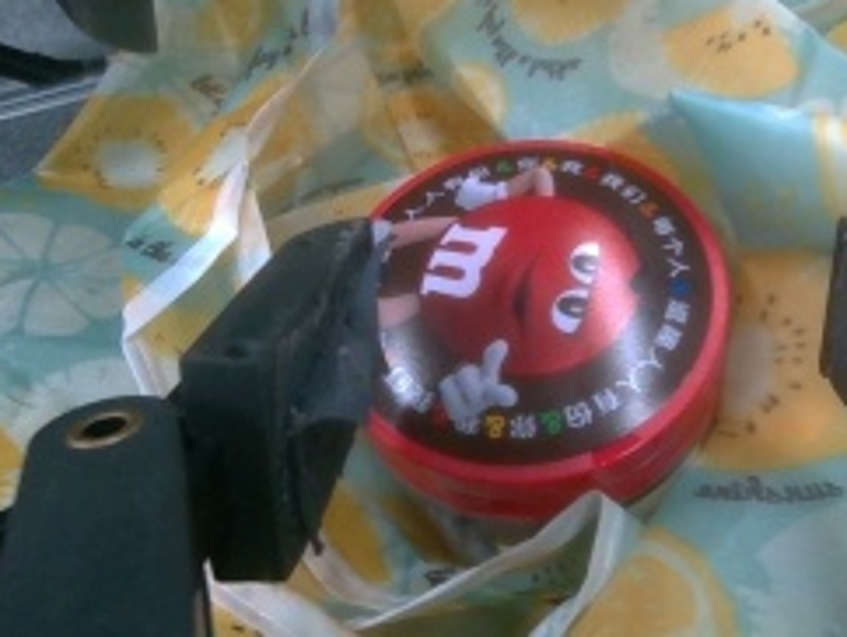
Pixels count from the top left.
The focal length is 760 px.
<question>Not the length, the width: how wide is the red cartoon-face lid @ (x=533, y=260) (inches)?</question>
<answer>1.3 in</answer>
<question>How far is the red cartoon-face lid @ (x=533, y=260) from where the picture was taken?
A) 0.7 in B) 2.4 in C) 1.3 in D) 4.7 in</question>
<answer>D)</answer>
